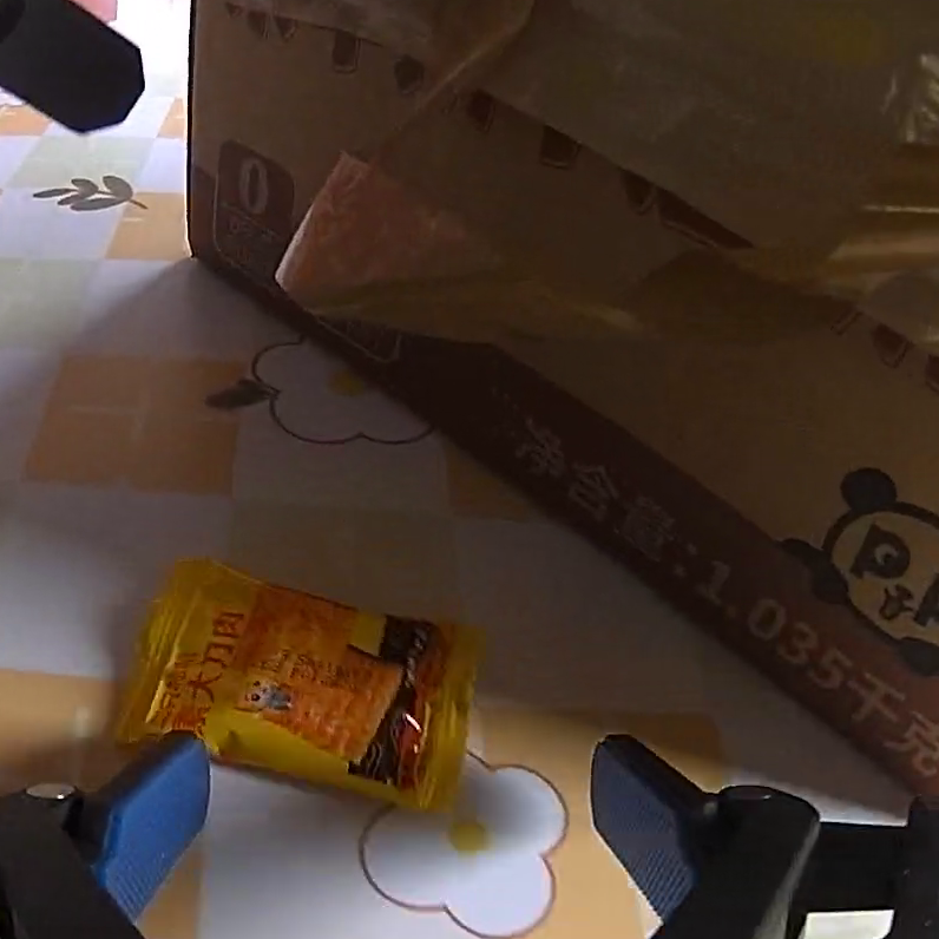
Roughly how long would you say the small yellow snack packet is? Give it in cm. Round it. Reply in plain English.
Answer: About 7 cm.
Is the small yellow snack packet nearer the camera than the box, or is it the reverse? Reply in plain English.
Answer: Closer: the box
